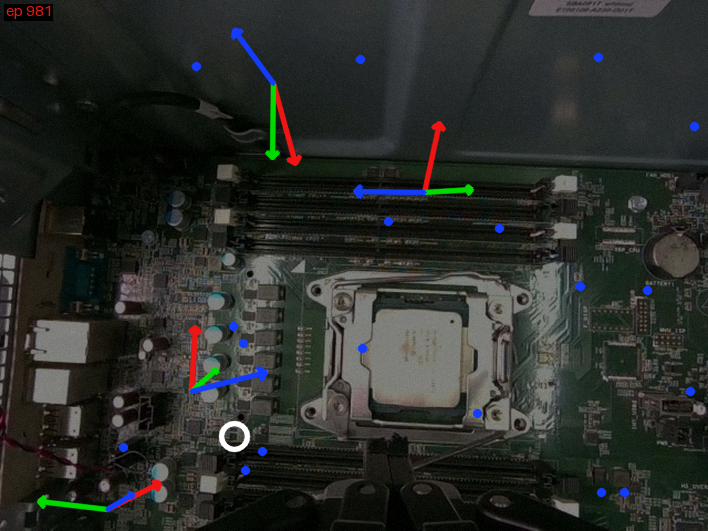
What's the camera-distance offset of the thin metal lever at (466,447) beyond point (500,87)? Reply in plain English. Around 5.4 cm deeper.
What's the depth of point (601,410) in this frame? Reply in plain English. Depth: 19.4 cm.
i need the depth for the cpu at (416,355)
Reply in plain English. Depth: 19.2 cm.
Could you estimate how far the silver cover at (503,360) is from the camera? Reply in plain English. That's 19.2 cm.
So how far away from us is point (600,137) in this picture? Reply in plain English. Estimated at 17.6 cm.
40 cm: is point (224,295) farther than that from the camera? no
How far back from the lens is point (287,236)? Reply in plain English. Roughly 20.5 cm.
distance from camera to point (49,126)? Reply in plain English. Looks like 14.9 cm.
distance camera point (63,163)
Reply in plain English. Estimated at 15.8 cm.
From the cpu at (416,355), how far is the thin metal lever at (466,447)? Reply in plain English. Roughly 4.7 cm.
